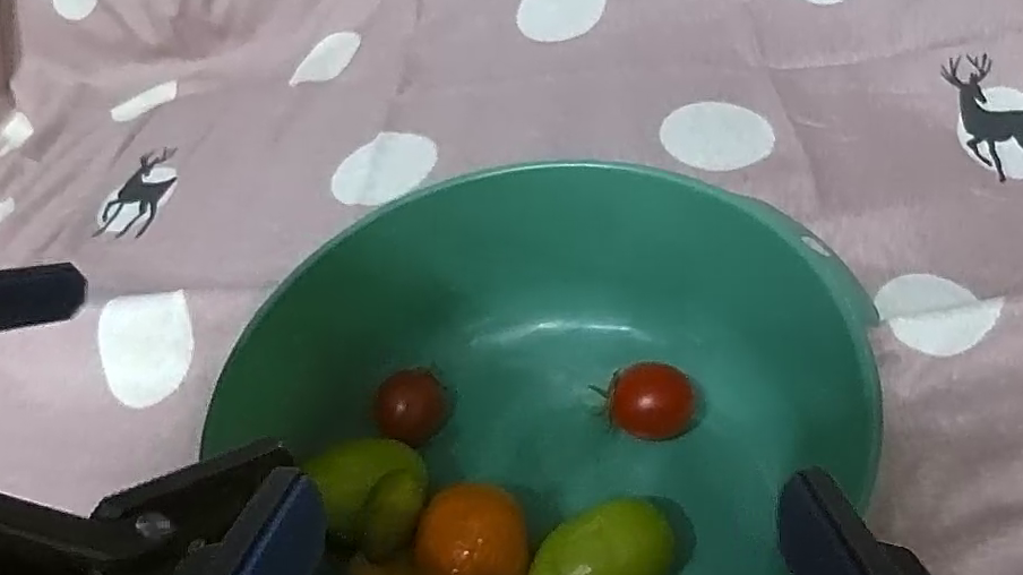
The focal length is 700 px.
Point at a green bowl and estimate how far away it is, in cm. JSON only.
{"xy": [832, 410], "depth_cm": 20.1}
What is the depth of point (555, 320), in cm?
29.6
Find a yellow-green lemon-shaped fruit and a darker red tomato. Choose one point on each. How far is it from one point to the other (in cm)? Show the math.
Yellow-green lemon-shaped fruit: at (600, 559), depth ≈ 20.1 cm
Darker red tomato: at (410, 406), depth ≈ 26.7 cm
Difference in the image plane ≈ 7.9 cm
Depth difference = 26.7 − 20.1 = 6.6 cm
Total distance = √(difference in the image plane² + depth difference²) = √(7.9² + 6.6²) = 10.3 cm
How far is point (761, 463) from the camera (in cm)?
24.2
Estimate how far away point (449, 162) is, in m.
0.413
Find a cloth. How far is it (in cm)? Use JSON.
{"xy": [787, 104], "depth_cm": 41.4}
